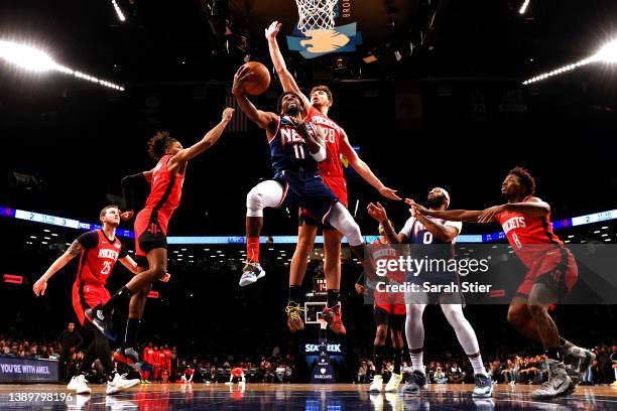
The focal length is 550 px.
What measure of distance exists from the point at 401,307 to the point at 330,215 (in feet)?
13.7

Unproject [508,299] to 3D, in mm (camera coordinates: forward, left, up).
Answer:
(26094, -9558, -4502)

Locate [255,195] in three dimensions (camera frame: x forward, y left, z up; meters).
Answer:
(4.88, 0.47, 0.09)

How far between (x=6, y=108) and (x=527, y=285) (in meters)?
19.2

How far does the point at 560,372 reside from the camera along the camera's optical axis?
5.24 meters

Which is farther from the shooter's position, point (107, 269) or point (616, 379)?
point (616, 379)

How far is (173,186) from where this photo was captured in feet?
20.3

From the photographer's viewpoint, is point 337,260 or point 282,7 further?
point 282,7

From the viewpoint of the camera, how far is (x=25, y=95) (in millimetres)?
18391

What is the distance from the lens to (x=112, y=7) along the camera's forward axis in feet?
42.1

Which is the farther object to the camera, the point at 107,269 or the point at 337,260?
the point at 107,269

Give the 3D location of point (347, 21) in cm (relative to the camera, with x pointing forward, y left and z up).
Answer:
(1183, -84, 398)

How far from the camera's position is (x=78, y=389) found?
6109 mm

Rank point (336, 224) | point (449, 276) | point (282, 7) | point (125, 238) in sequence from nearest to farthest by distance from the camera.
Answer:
point (336, 224), point (449, 276), point (282, 7), point (125, 238)

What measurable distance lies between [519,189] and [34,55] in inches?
551

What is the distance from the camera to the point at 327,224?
17.1ft

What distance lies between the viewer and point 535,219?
572 centimetres

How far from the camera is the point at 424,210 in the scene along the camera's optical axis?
5.32m

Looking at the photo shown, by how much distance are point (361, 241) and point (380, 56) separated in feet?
30.4

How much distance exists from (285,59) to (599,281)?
17.1 meters

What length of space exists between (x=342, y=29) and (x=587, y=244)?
1874 centimetres

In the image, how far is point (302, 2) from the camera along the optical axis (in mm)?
9945

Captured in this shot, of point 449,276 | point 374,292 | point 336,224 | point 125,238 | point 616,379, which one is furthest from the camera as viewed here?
point 125,238
